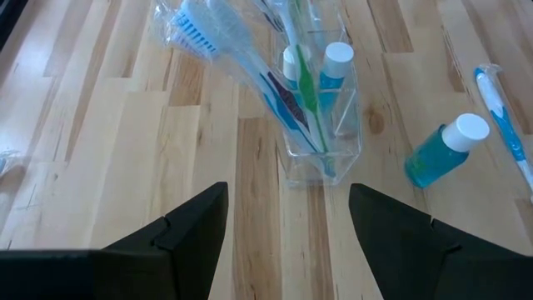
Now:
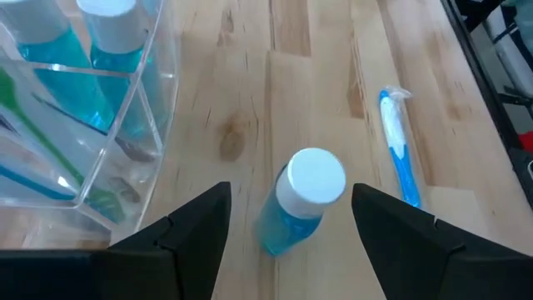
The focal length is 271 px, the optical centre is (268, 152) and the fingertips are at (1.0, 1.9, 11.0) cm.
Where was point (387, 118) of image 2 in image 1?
[485, 89]
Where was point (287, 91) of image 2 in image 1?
[403, 81]
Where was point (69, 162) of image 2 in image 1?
[323, 137]
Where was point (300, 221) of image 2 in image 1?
[458, 154]
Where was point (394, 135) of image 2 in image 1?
[493, 101]
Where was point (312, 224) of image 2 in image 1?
[464, 156]
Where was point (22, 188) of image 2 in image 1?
[309, 147]
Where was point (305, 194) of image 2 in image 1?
[468, 137]
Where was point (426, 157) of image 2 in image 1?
[521, 113]
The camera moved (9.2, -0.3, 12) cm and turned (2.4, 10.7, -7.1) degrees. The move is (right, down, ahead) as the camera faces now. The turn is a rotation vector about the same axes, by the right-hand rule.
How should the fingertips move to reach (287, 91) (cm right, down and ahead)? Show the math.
Match in image 1: (403, 81)
Lens distortion: small
With the camera's turn undone = (403, 81) rotated by (-2.4, -10.7, 7.1) degrees = (350, 110)
Disparity in x = 350 - 287 = 63 px
Pixels from centre = 350 - 268 = 82 px
Depth = (focal length * move right - pixels from centre * move ahead) / disparity = (271 * 9.2 - 82 * 12) / 63 = (2493.2 - 984) / 63 = 1509.2 / 63 = 24.0 cm
Right of the camera = (x - centre x) * depth / focal length = (287 - 268) * 24.0 / 271 = 1.7 cm
Down from the camera = (y - centre y) * depth / focal length = (91 - 152) * 24.0 / 271 = -5.4 cm
From the fingertips = (right, down, depth) - fingertips = (1.7, -5.4, 24.0) - (1.0, 1.9, 11.0) = (0.7, -7.3, 13.0) cm
Would the fingertips close on that exact spot? no
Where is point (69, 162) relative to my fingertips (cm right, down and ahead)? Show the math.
Match in image 1: (323, 137)
Lens distortion: small
With the camera's turn undone = (323, 137) rotated by (-2.4, -10.7, 7.1) degrees = (272, 152)
Disparity in x = 272 - 69 = 203 px
Pixels from centre = 272 - 268 = 4 px
Depth = (focal length * move right - pixels from centre * move ahead) / disparity = (271 * 9.2 - 4 * 12) / 203 = (2493.2 - 48) / 203 = 2445.2 / 203 = 12.0 cm
Right of the camera = (x - centre x) * depth / focal length = (69 - 268) * 12.0 / 271 = -8.8 cm
Down from the camera = (y - centre y) * depth / focal length = (162 - 152) * 12.0 / 271 = 0.4 cm
From the fingertips = (right, down, depth) - fingertips = (-8.8, 0.4, 12.0) - (1.0, 1.9, 11.0) = (-9.8, -1.5, 1.0) cm
Would the fingertips close on that exact spot? no
